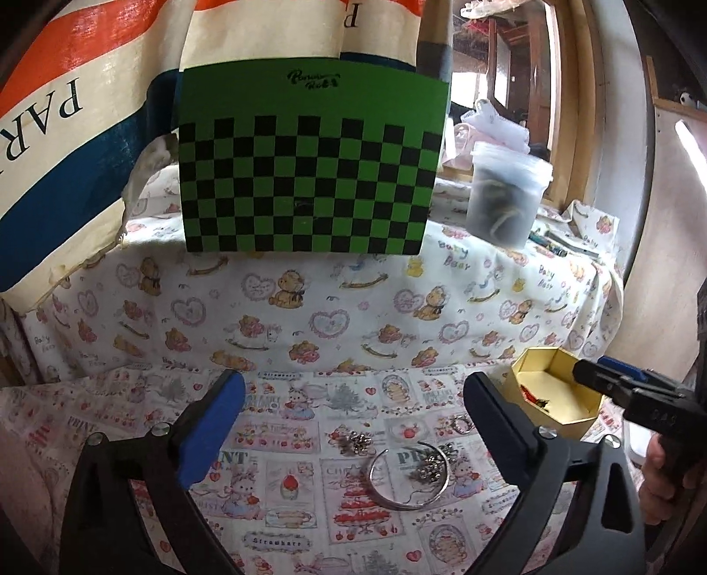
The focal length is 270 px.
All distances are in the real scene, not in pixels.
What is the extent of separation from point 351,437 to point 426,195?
20.0cm

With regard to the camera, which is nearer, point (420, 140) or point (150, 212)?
point (420, 140)

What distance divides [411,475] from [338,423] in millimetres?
78

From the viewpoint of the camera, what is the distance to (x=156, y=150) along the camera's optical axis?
0.406ft

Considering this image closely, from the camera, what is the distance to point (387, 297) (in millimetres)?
239

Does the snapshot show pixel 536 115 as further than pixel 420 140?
Yes

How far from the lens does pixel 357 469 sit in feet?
0.596

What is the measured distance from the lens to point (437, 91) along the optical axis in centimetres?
13.2

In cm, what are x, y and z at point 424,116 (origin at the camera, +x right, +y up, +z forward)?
(4.7, 11.4, 14.2)

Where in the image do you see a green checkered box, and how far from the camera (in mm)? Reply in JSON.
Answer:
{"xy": [309, 173], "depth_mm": 154}

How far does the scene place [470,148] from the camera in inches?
14.04

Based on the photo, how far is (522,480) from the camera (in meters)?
0.053

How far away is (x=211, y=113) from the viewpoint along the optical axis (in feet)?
0.396

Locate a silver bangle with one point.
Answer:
(409, 480)

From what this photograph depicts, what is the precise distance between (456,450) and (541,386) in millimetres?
153

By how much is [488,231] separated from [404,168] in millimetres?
144

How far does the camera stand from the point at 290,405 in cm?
22.9

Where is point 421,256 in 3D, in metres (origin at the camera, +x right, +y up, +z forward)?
(0.060, 0.033, 0.223)

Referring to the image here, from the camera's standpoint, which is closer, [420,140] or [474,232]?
[420,140]
